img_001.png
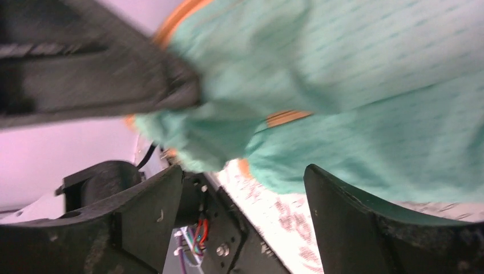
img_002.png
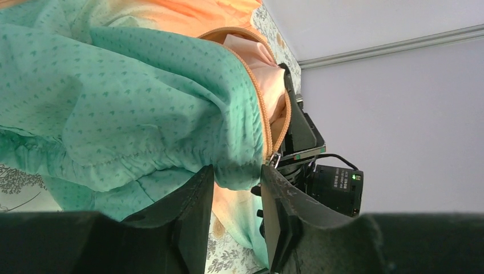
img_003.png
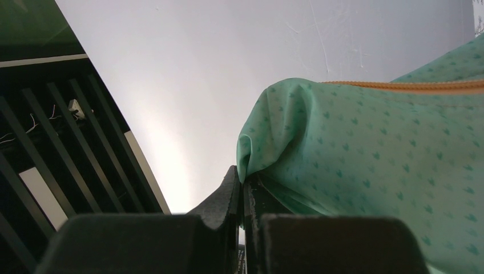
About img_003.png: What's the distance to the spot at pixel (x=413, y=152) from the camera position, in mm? 149 millimetres
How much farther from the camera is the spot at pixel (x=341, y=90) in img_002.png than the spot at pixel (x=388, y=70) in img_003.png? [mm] 442 millimetres
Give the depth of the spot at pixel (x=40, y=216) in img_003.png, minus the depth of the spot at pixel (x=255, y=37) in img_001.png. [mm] 1289 millimetres
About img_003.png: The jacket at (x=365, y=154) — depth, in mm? 148 millimetres
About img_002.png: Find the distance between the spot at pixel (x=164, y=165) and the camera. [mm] 147 millimetres
